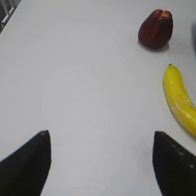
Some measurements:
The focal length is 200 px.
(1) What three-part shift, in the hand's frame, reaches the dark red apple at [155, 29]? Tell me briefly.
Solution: 12.2 cm to the right, 4.6 cm up and 36.9 cm forward, relative to the hand.
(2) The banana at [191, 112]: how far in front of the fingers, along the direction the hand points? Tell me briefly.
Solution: Approx. 23.2 cm.
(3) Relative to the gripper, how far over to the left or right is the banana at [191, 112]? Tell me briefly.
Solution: 16.6 cm to the right, roughly.
